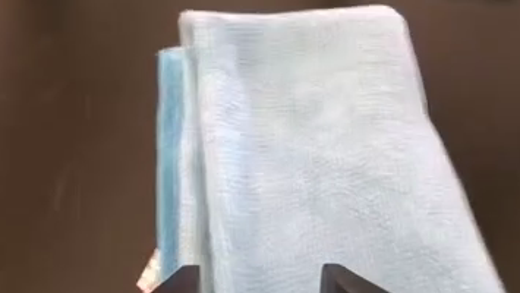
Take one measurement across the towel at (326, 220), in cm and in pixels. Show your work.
True size ≈ 10.4 cm
Edge pixels: (162, 252), (463, 194)
Size in pixels = √((463 − 162)² + (252 − 194)²) = 307 px
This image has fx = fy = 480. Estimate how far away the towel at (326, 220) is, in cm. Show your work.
Depth = focal length × true size ÷ size in pixels = 480 × 10.4 ÷ 307 = 16.3 cm
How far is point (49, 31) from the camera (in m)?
0.226
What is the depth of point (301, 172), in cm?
15.7
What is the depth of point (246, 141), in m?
0.161
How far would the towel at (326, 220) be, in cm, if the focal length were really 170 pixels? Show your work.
Depth = focal length × true size ÷ size in pixels = 170 × 10.4 ÷ 307 = 5.8 cm
